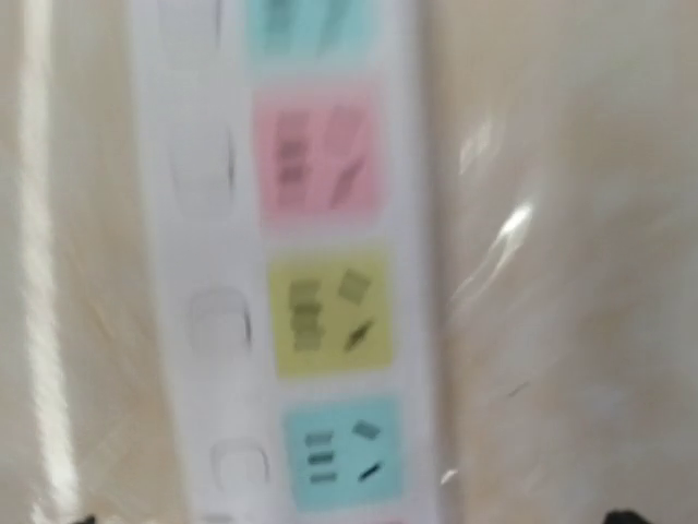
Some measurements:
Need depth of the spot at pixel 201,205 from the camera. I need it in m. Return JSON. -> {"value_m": 0.142}
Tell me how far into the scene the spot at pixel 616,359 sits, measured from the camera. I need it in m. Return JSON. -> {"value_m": 0.199}
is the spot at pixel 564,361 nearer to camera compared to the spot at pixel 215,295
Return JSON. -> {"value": false}
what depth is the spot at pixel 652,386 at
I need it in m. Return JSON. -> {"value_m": 0.203}
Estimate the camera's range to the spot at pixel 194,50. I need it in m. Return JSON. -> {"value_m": 0.135}
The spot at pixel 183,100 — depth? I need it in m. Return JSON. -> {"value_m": 0.137}
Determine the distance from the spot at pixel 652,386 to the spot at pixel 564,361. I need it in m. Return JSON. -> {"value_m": 0.045}
